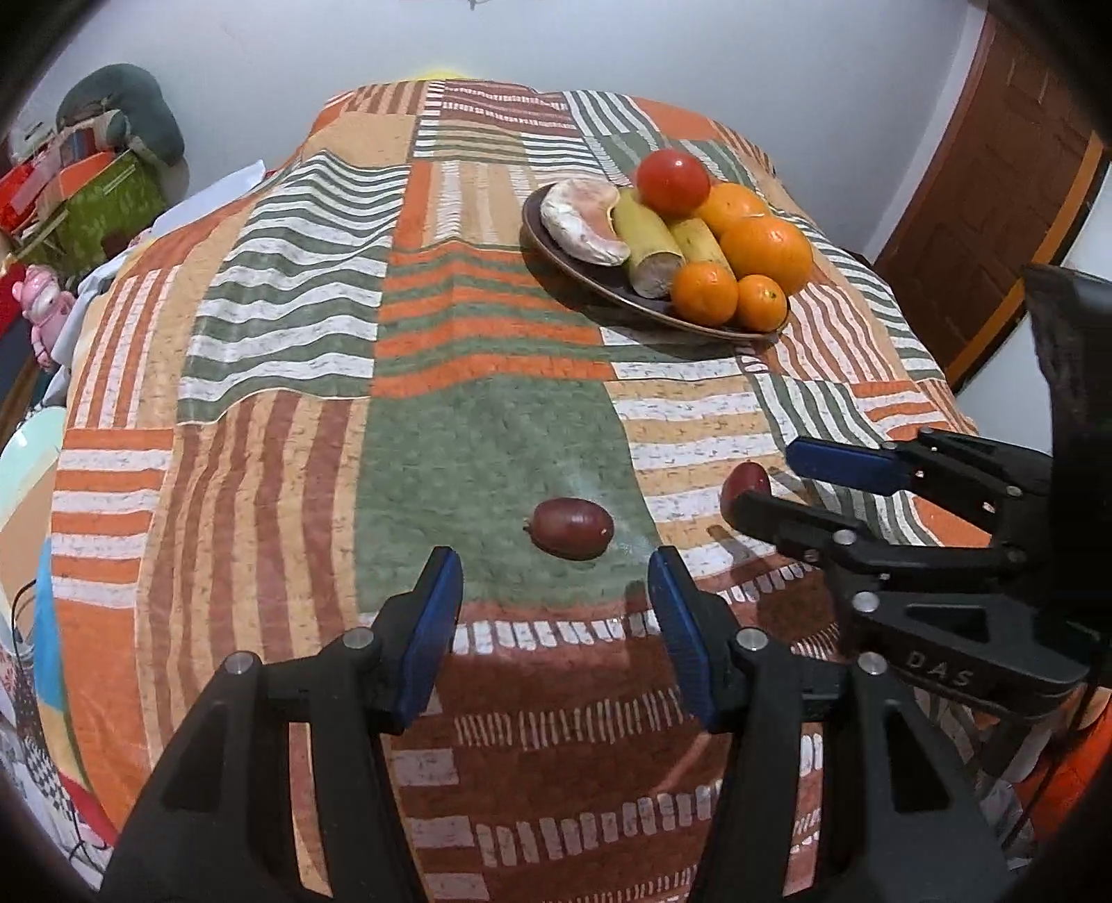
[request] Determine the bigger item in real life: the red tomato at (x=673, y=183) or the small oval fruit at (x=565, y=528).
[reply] The red tomato.
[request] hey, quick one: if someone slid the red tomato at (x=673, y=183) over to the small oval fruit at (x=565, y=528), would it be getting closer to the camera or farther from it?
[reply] Closer.
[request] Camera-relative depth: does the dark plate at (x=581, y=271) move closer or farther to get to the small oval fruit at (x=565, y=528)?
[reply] Closer.
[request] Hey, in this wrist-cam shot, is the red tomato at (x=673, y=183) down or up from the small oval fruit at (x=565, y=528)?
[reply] Up.
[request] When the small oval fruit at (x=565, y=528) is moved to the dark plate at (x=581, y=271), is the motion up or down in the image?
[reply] Up.
